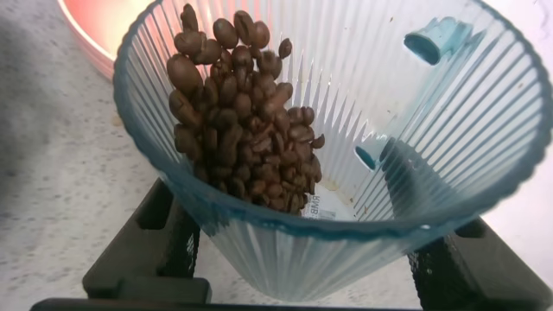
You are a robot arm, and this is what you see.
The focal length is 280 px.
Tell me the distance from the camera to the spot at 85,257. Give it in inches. 7.9 inches
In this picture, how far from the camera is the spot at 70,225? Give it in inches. 7.9 inches
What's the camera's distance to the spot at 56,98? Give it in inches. 8.9 inches
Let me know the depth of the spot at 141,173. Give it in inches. 9.5 inches
